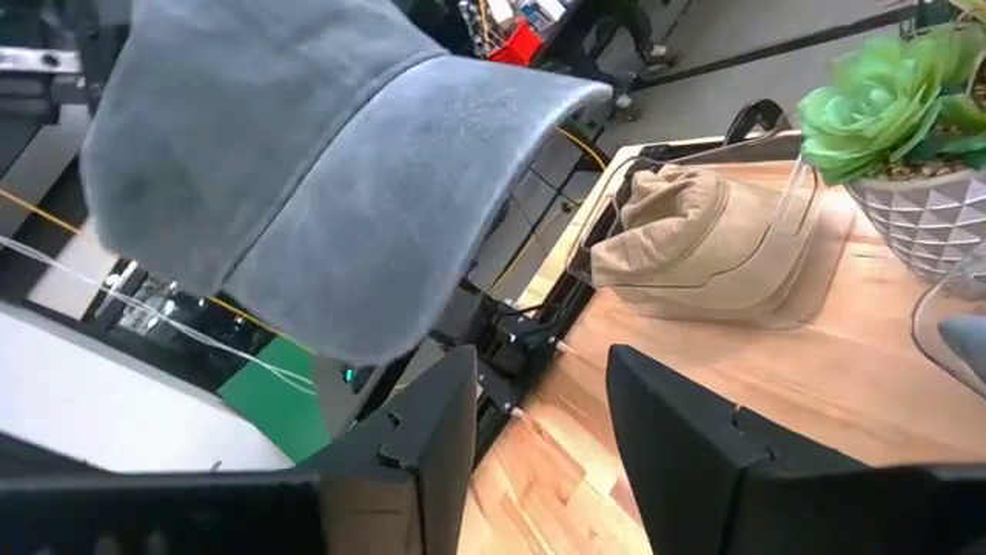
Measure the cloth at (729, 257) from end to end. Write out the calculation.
Physical size ≈ 18.1 cm
Edges: (622, 224), (790, 276)
Apparent size = √((790 − 622)² + (276 − 224)²) = 176 px
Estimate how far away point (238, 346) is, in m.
3.607
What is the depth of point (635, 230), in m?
0.515
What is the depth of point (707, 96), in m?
2.614
